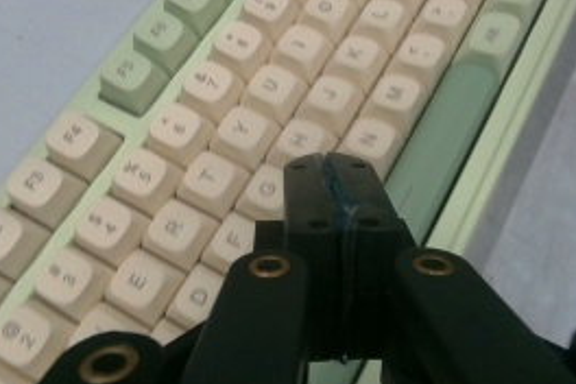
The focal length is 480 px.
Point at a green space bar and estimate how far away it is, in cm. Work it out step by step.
Location: (433, 160)
Opposite edges: (413, 135), (463, 160)
Size in the image = sqrt((463 - 413)^2 + (160 - 135)^2) = 56 px
Physical size: about 1.7 cm
Depth = focal length * physical size / size in the image = 480 * 1.7 / 56 = 14.6 cm
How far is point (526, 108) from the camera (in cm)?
15.4
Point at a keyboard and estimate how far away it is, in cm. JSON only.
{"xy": [378, 62], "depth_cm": 15.8}
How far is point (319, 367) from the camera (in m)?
0.121
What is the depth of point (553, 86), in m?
0.178
